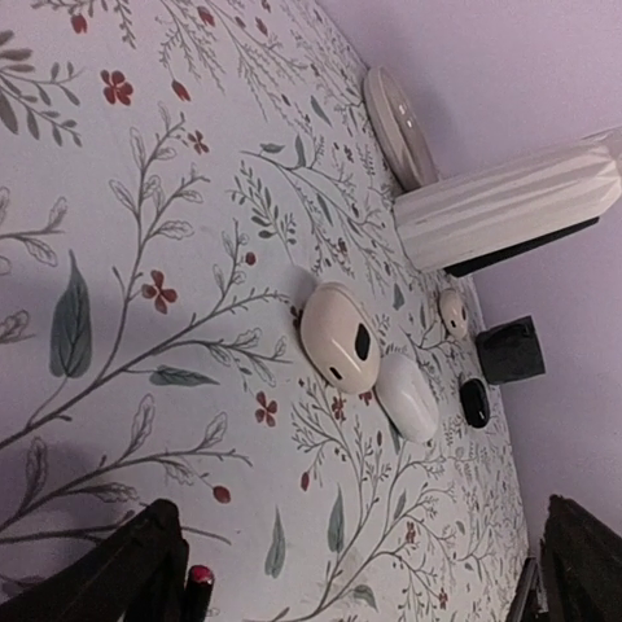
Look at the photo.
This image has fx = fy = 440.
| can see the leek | no |
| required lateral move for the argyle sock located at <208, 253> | argyle sock not visible |
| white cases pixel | <340, 337> |
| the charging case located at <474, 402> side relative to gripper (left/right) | right |
